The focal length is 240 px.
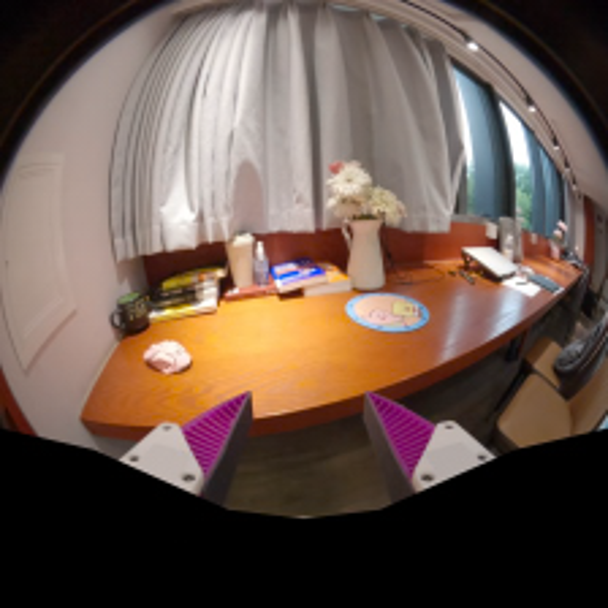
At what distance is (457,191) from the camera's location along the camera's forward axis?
33.95 inches

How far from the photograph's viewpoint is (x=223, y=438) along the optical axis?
0.311 ft

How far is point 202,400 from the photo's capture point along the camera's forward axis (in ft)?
1.111

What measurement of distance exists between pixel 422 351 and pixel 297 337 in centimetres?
26.1

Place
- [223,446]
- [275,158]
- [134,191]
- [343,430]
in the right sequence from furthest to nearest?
[343,430] > [275,158] > [134,191] > [223,446]

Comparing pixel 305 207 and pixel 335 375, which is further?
pixel 305 207

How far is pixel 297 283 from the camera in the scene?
66.9 centimetres

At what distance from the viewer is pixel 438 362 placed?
0.386 metres

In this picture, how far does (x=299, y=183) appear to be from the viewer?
61.5 cm

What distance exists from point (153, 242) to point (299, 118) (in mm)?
543

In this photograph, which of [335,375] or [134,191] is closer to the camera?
[335,375]

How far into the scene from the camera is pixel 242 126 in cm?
50.5

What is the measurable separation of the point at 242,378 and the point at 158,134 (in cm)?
66.0

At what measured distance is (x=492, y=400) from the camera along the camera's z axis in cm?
106.1

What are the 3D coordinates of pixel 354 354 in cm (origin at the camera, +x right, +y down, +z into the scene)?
(9.4, 9.7, 43.8)

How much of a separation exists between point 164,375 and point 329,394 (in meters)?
0.315

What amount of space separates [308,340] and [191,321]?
1.081 feet

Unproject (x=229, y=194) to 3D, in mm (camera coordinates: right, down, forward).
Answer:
(-205, -298, 578)

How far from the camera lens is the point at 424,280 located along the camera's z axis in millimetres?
770

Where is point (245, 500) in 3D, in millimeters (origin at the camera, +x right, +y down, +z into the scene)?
(-260, 872, 738)

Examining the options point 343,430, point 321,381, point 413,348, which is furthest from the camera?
point 343,430

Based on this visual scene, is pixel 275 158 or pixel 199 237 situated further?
pixel 275 158

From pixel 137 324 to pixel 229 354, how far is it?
307mm
